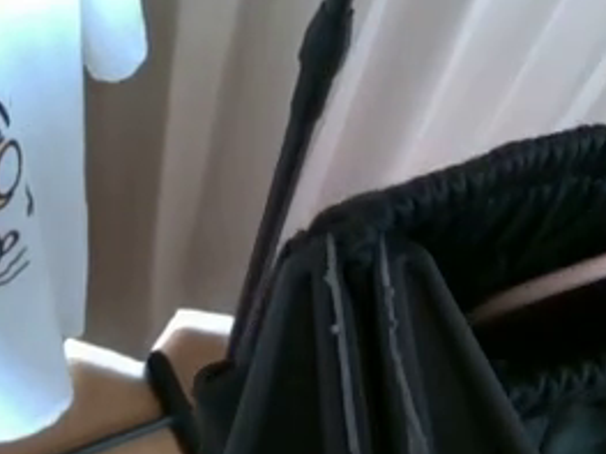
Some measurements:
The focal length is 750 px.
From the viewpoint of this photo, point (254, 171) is 1041 millimeters away.
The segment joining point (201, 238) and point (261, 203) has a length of 129 millimeters.
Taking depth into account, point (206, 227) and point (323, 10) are 642 millimeters apart.
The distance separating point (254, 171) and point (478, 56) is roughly 338 millimeters.
